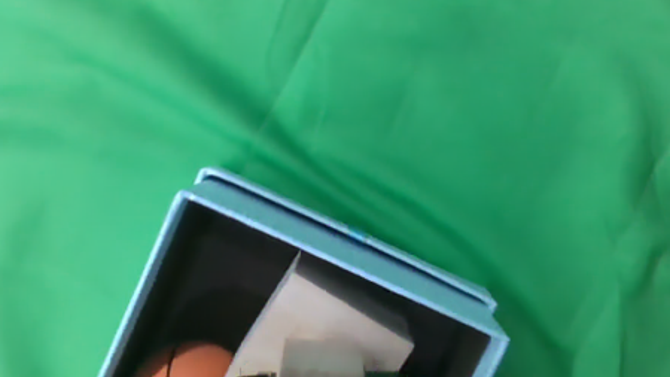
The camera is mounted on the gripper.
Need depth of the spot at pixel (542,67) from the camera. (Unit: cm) 32.6cm
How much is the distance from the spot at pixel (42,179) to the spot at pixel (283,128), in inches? 5.0in
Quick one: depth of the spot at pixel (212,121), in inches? 13.2in
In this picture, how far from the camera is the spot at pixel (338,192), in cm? 33.5cm
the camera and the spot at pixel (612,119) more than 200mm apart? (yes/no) Yes
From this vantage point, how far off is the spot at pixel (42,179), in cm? 34.4cm
